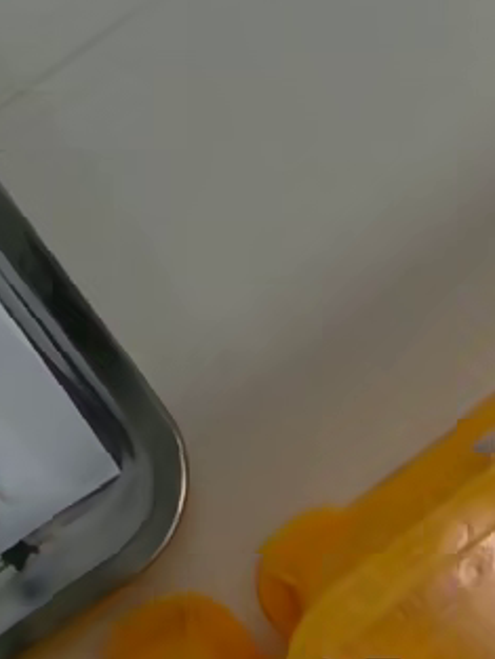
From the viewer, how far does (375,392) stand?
0.310m

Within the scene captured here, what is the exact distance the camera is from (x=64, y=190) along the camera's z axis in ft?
0.904

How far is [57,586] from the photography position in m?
0.264

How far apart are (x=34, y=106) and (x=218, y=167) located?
6.6 cm

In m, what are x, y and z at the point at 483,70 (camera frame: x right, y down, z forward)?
(0.083, -0.092, 0.303)

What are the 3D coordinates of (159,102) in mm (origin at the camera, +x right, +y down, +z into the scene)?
(-30, -78, 279)

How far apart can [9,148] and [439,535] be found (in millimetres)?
180

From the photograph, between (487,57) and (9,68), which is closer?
(9,68)

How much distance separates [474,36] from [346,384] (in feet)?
0.430

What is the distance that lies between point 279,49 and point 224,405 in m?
0.125

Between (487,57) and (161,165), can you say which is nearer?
(161,165)

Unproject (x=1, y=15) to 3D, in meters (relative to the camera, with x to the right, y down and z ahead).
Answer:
(-0.081, -0.104, 0.263)

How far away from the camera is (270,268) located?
11.63 inches

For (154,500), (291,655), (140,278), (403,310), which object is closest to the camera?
(291,655)

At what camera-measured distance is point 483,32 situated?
11.84 inches

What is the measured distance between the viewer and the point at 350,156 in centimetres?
29.6

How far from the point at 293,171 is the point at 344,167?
0.060 ft

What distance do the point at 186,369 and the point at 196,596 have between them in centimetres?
8.3

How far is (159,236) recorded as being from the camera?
28.5cm

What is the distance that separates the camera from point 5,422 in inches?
10.92

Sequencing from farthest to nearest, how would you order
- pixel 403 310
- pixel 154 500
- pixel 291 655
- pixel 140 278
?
pixel 403 310 > pixel 140 278 > pixel 154 500 > pixel 291 655

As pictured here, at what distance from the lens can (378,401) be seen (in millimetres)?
311
